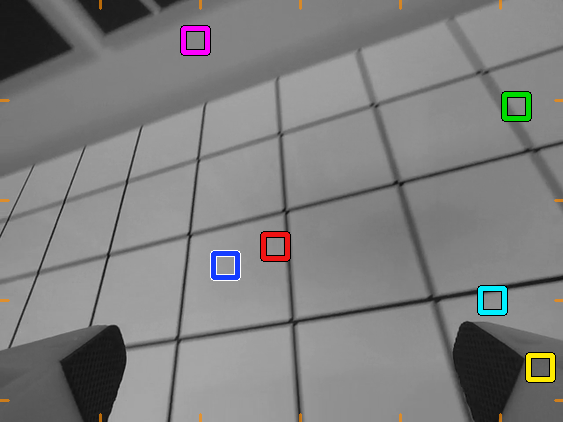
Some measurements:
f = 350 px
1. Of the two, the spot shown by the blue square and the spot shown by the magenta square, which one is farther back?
the spot shown by the magenta square
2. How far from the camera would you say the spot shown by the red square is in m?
0.299 metres
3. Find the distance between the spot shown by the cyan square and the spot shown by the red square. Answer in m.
0.163 metres
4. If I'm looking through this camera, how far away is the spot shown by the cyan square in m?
0.221 metres
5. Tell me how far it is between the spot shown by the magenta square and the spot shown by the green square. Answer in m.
0.339 metres
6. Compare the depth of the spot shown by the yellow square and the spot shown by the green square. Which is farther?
the spot shown by the green square
